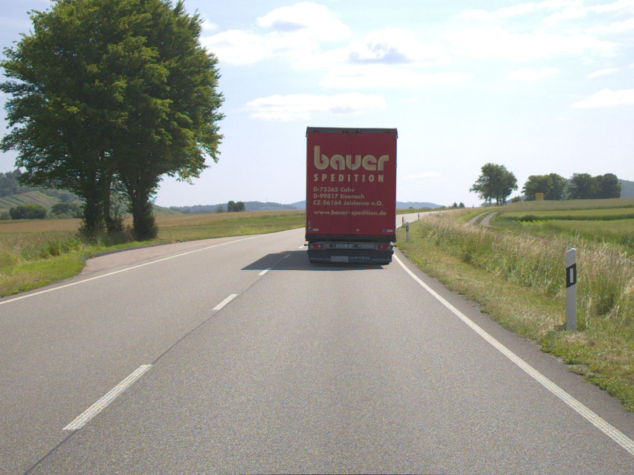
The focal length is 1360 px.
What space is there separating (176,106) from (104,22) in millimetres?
5563

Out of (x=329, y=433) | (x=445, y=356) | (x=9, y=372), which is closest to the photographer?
(x=329, y=433)

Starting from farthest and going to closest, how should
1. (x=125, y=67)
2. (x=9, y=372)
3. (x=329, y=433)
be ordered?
(x=125, y=67)
(x=9, y=372)
(x=329, y=433)

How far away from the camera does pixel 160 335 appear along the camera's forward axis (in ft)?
55.8

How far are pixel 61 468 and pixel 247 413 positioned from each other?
2514 millimetres

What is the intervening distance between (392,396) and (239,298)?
41.9 feet

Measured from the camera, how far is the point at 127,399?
36.6ft

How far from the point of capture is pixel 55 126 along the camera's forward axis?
211 feet

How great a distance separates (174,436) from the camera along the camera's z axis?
9.34m

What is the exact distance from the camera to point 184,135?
66425 millimetres

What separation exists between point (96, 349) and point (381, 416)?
566cm

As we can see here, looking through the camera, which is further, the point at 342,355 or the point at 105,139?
the point at 105,139

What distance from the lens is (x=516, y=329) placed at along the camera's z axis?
18.5 meters

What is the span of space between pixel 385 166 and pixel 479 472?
29.4m

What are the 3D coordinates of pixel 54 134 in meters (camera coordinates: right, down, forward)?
(-12.25, -4.76, 63.43)

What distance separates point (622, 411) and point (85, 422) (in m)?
4.21

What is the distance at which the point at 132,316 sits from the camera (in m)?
19.9

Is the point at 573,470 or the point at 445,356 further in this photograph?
the point at 445,356

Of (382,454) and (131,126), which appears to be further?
(131,126)

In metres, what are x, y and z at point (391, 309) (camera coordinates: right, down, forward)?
(1.21, 1.16, 21.98)

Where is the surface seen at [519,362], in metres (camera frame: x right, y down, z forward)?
(2.14, 1.32, 14.32)

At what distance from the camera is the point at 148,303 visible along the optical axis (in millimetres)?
22808

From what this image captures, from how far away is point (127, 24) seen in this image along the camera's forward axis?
65.5 m
